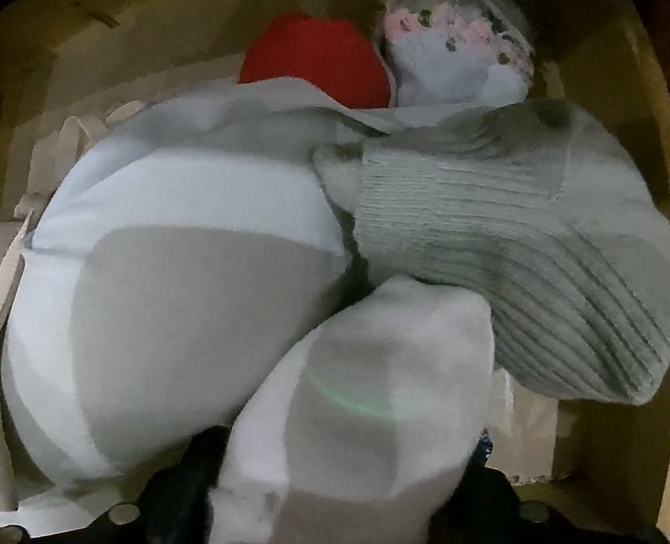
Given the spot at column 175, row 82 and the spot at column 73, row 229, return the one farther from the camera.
spot at column 175, row 82
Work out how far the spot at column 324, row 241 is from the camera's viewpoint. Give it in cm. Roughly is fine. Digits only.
9
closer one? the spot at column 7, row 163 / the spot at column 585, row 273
spot at column 585, row 273
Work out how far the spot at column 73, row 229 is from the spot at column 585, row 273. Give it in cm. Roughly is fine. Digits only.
10
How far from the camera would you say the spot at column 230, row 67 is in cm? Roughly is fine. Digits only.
19
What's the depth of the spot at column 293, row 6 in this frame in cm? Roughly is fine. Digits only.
18
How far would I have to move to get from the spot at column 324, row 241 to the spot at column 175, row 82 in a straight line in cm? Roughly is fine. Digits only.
16
